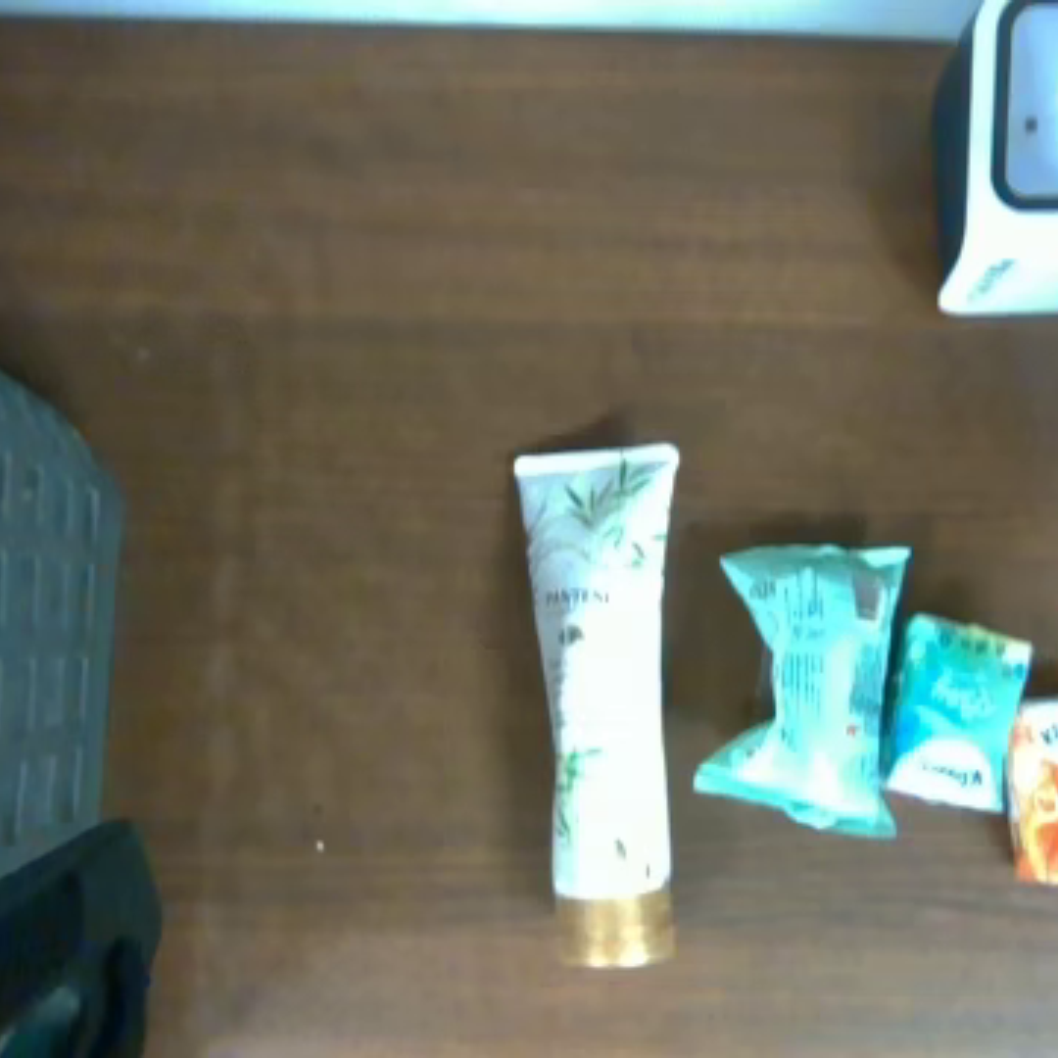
How much is the width of the green tissue pack at 962,662 in mm?
Answer:
49
Can u tell how long the green tissue pack at 962,662 is
[mm]
Answer:
75
distance from camera to the gold cap in mm?
Answer:
377
Taking depth into account, what's the distance between the teal pouch at 797,765 and the green tissue pack at 962,662 in mm?
Answer:
85
